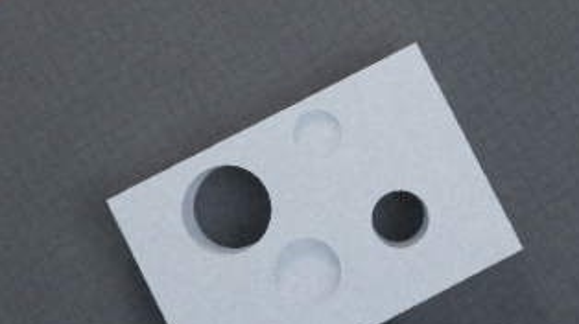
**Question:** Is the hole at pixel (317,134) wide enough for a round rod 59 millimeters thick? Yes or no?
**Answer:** no

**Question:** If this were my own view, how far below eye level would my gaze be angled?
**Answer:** approximately 86°

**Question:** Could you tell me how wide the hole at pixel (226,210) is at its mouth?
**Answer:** approximately 49 millimeters

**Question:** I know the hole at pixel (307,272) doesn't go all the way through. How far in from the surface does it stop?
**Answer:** approximately 5 millimeters

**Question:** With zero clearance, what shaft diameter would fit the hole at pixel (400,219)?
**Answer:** approximately 32 millimeters

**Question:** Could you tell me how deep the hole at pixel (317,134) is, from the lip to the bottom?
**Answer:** approximately 3 millimeters

